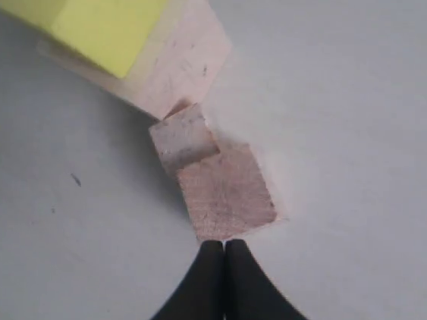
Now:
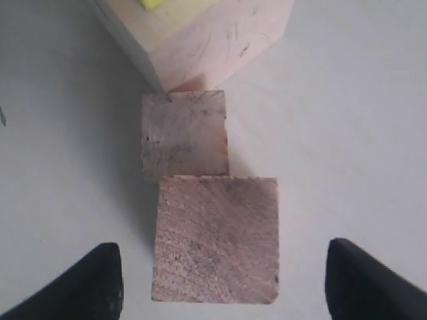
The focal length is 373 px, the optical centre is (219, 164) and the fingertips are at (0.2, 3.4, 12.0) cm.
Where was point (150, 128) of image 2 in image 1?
[161, 146]
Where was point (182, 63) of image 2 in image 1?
[161, 99]
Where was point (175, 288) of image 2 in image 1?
[211, 234]
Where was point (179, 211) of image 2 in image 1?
[195, 188]
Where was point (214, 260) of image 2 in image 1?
[227, 208]
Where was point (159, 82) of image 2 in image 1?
[153, 116]
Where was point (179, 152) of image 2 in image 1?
[184, 152]
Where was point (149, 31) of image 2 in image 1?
[129, 90]
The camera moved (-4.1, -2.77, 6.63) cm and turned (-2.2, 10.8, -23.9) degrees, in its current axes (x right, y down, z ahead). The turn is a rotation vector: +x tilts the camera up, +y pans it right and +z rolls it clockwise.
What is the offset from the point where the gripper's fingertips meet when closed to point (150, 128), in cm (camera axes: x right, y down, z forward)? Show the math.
Same point in image 1: (161, 146)
Lens distortion: small
With the camera's turn undone = (161, 146) rotated by (2.2, -10.8, 23.9) degrees = (104, 93)
Disparity in x = 104 - 150 = -46 px
Pixels from centre = 104 - 219 = -115 px
Depth = (focal length * move right - pixels from centre * move ahead) / disparity = (373 * (-4.1) - (-115) * 6.63) / (-46) = (-1529.3 - (-762.45)) / (-46) = -766.85 / (-46) = 16.7 cm
Right of the camera = (x - centre x) * depth / focal length = (150 - 219) * 16.7 / 373 = -3.1 cm
Down from the camera = (y - centre y) * depth / focal length = (128 - 164) * 16.7 / 373 = -1.6 cm
From the fingertips = (right, down, depth) - fingertips = (-3.1, -1.6, 16.7) - (0.2, 3.4, 12.0) = (-3.3, -5.0, 4.7) cm
Between the fingers? no
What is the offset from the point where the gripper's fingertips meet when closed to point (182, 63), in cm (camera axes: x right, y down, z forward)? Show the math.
Same point in image 1: (161, 99)
Lens distortion: small
With the camera's turn undone = (161, 99) rotated by (2.2, -10.8, 23.9) degrees = (124, 48)
Disparity in x = 124 - 182 = -58 px
Pixels from centre = 124 - 219 = -95 px
Depth = (focal length * move right - pixels from centre * move ahead) / disparity = (373 * (-4.1) - (-95) * 6.63) / (-58) = (-1529.3 - (-629.85)) / (-58) = -899.45 / (-58) = 15.5 cm
Right of the camera = (x - centre x) * depth / focal length = (182 - 219) * 15.5 / 373 = -1.5 cm
Down from the camera = (y - centre y) * depth / focal length = (63 - 164) * 15.5 / 373 = -4.2 cm
From the fingertips = (right, down, depth) - fingertips = (-1.5, -4.2, 15.5) - (0.2, 3.4, 12.0) = (-1.7, -7.6, 3.5) cm
Between the fingers? no
